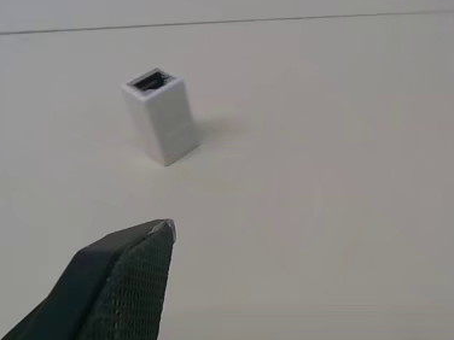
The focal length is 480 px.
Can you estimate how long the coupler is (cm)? Around 3.6 cm.
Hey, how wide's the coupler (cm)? Around 2.3 cm.
